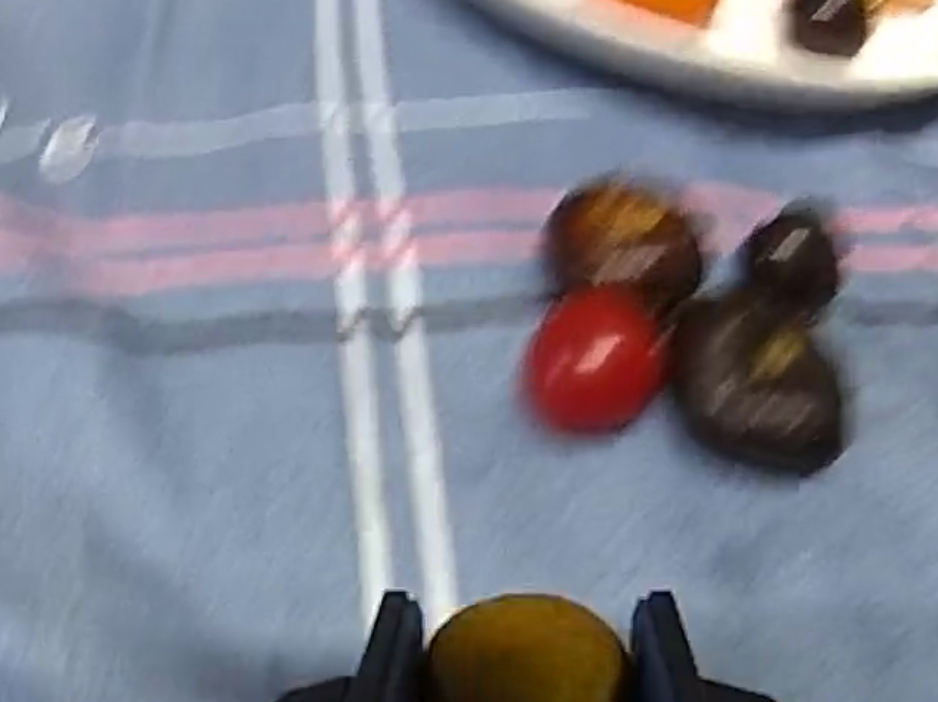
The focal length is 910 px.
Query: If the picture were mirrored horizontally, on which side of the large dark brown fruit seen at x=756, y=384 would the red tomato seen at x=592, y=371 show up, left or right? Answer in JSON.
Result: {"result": "right"}
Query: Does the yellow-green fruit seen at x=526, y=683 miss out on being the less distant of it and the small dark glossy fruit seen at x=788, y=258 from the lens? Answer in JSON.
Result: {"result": "no"}
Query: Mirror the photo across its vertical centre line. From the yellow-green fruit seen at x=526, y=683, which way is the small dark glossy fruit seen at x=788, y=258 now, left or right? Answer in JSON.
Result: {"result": "left"}
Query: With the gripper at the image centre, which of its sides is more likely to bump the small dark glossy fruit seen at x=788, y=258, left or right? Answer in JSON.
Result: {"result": "right"}
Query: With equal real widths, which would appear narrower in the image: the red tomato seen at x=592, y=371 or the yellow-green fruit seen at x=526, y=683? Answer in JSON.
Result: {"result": "the red tomato"}
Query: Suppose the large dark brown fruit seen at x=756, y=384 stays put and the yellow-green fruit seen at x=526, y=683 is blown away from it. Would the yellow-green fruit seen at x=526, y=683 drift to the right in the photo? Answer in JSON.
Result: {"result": "no"}
